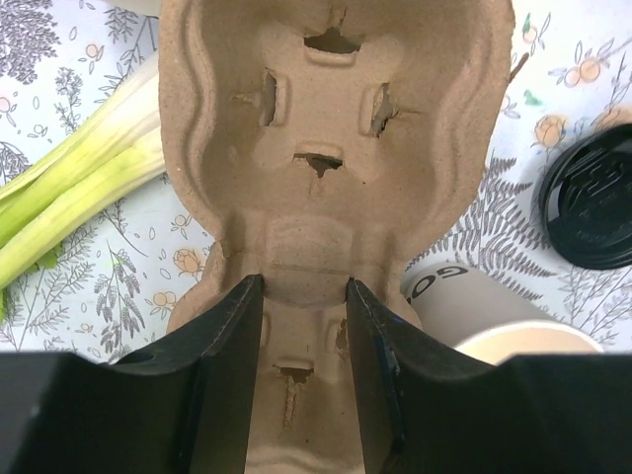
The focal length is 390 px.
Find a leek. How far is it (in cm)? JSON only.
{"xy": [113, 155], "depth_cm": 22.2}
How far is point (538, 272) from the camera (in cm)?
26.3
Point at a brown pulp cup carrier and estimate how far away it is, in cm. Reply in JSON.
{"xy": [328, 125], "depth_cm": 16.1}
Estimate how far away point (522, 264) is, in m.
0.262
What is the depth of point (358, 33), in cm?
14.4
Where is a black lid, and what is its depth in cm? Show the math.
Location: (587, 187)
Opposite edges: (585, 139), (585, 267)
Span in pixels = 267 - 139 = 128 px
Actual span ≈ 7.9 cm
Depth = focal length × actual span / span in pixels = 390 × 7.9 / 128 = 24.1 cm
